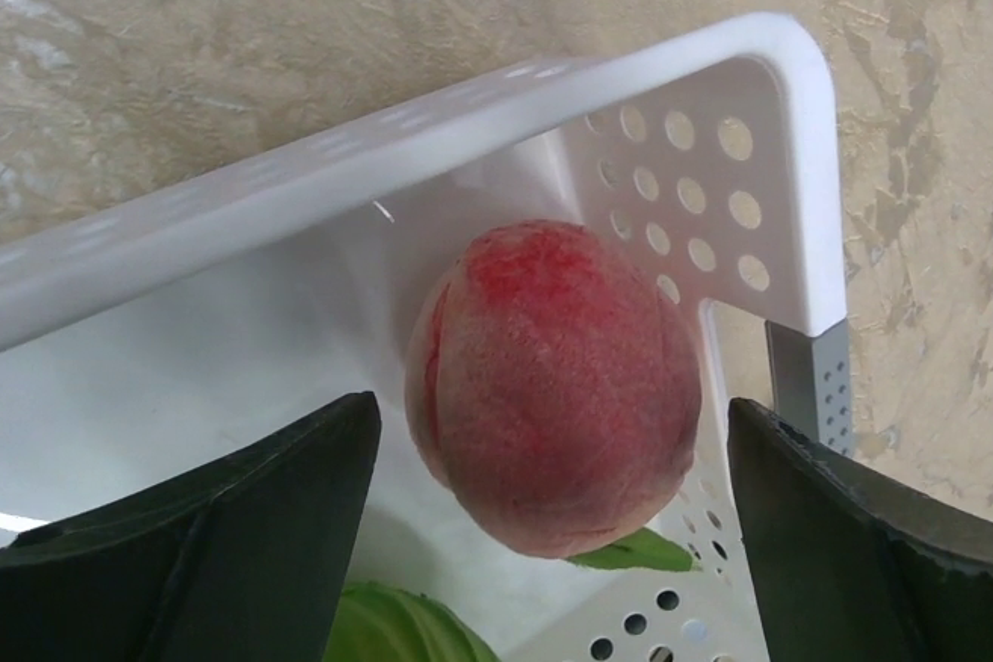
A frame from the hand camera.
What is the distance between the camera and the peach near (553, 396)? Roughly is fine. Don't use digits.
twelve centimetres
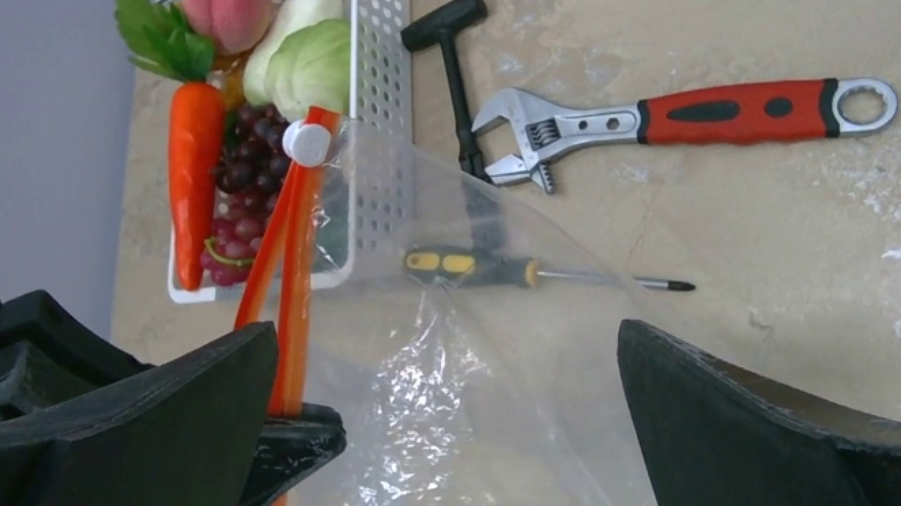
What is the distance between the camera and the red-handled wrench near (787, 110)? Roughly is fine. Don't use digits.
thirty-three centimetres
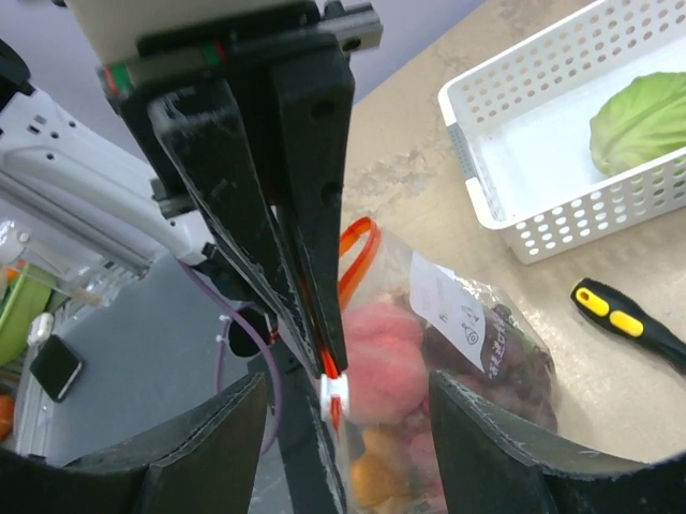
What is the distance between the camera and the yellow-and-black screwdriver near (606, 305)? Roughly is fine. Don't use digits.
thirty-six centimetres
